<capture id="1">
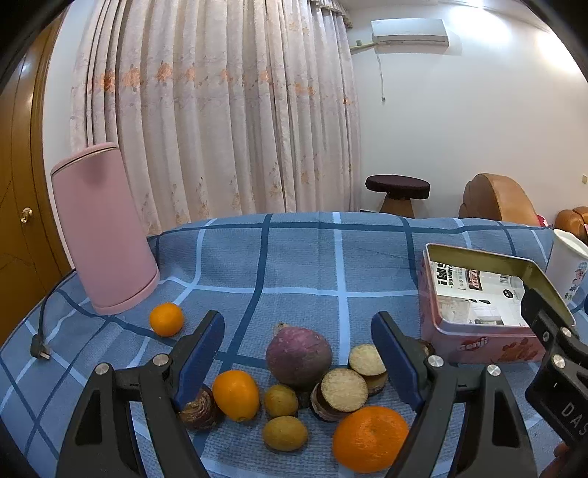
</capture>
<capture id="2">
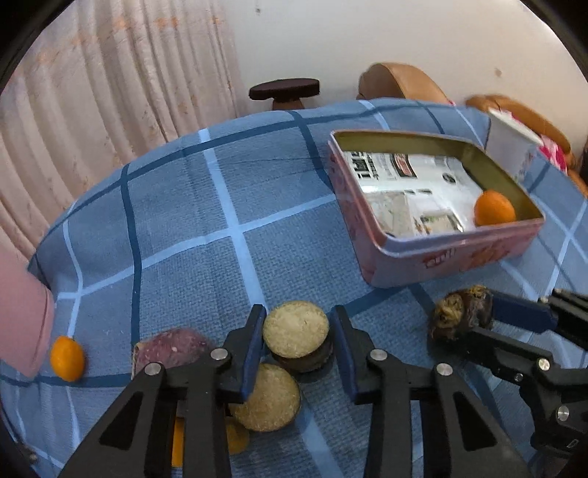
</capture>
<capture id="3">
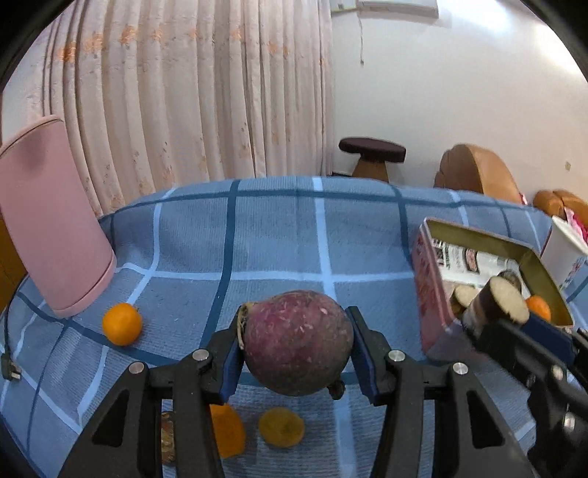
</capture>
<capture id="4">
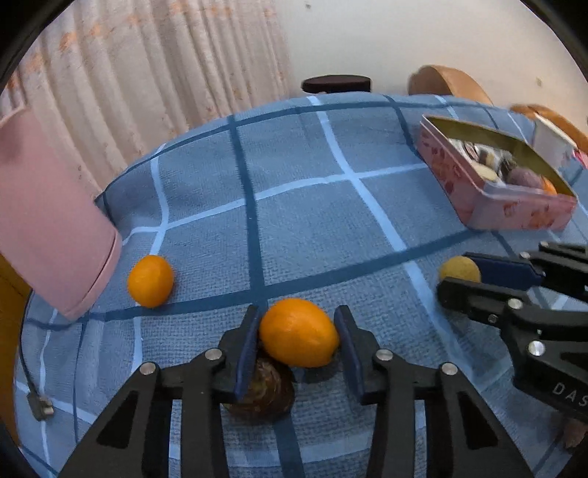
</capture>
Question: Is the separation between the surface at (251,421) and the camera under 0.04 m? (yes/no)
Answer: no

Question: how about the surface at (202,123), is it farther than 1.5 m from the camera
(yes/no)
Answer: no

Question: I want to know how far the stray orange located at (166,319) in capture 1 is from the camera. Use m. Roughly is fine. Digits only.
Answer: 0.20

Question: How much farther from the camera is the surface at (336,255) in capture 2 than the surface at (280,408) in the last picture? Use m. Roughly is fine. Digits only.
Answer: 0.08

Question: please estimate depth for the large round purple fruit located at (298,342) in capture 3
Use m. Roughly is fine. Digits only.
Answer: 0.08

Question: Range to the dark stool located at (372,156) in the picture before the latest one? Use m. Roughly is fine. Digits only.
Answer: 1.77

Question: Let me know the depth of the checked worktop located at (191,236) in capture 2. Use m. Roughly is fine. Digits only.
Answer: 0.19

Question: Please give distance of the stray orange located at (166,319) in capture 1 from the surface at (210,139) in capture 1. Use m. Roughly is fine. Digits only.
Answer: 1.06

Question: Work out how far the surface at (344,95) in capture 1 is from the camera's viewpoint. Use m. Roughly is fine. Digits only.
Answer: 1.80

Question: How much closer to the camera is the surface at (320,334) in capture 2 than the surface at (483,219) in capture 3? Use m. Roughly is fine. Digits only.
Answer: 0.15

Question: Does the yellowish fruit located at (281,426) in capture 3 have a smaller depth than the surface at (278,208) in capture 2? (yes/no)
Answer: yes

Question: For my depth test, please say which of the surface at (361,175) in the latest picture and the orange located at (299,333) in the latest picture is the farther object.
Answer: surface at (361,175) in the latest picture

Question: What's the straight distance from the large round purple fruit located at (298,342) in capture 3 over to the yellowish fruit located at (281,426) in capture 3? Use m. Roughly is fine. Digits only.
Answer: 0.07

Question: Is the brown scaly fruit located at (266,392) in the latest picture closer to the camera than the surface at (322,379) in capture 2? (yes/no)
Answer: yes

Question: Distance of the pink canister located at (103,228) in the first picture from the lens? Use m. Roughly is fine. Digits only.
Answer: 0.21

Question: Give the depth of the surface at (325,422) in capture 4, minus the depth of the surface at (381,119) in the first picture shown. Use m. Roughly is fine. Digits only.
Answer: -1.94

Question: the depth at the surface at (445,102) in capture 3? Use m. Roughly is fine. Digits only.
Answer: 1.49

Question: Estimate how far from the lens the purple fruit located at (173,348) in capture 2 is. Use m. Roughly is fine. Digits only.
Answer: 0.08

